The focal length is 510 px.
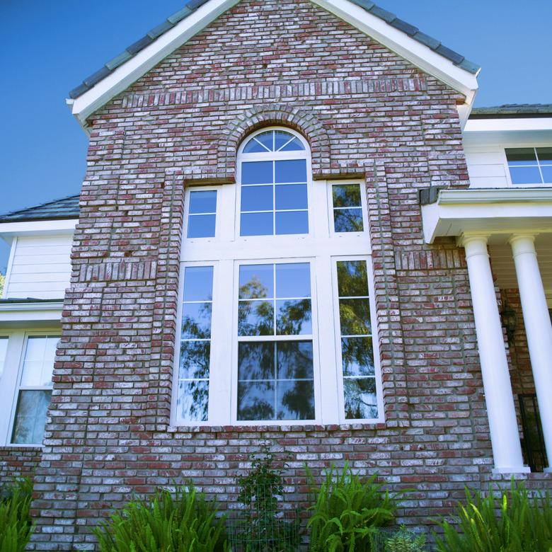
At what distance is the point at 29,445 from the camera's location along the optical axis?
728 centimetres

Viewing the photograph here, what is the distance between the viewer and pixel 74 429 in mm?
5160

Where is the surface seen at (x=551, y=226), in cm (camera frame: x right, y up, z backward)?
(282, 50, -521)

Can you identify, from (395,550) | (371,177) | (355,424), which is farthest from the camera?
(371,177)

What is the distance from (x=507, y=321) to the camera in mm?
6469

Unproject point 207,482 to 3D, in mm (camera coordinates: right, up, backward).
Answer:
(-658, -1966, -4852)

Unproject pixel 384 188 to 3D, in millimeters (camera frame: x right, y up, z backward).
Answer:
(1255, 1010, -5879)

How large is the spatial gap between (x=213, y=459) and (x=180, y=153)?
11.8 ft

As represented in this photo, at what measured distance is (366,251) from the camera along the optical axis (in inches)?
228

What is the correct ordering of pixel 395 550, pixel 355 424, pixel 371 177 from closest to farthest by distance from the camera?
pixel 395 550, pixel 355 424, pixel 371 177

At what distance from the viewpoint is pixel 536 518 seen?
3730 millimetres

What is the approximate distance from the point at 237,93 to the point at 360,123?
163 centimetres

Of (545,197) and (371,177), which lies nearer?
(545,197)

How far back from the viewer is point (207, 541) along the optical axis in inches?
159

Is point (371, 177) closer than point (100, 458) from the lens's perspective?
No

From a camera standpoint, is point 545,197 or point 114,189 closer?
point 545,197

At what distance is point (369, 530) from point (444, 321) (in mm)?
2312

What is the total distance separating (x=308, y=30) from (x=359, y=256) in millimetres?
3283

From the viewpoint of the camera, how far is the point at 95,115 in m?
6.64

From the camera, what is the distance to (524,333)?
268 inches

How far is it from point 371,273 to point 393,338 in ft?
2.72

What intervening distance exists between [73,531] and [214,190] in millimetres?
3923

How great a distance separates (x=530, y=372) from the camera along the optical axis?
6.58 metres
